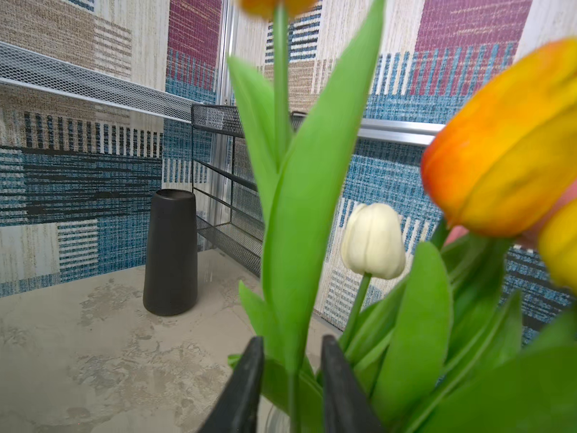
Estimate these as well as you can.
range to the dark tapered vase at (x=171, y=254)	44.0 centimeters
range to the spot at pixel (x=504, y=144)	5.8 centimeters
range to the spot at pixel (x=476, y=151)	6.2 centimeters
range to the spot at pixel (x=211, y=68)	68.0 centimeters
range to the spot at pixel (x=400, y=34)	40.2 centimeters
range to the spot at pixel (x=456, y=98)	36.5 centimeters
